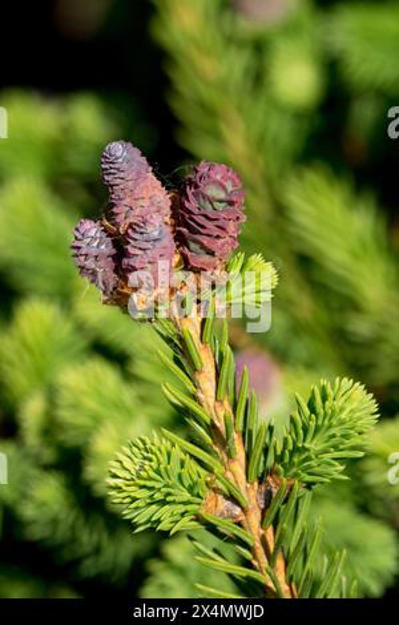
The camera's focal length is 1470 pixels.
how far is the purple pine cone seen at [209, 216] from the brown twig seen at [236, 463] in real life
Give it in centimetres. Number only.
6.0
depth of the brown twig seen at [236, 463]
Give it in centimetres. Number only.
33.3
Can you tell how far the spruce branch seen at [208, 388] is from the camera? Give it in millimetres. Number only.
330
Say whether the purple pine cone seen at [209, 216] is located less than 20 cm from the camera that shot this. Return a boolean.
False
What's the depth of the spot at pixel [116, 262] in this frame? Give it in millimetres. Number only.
319
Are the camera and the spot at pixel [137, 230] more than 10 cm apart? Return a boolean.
True
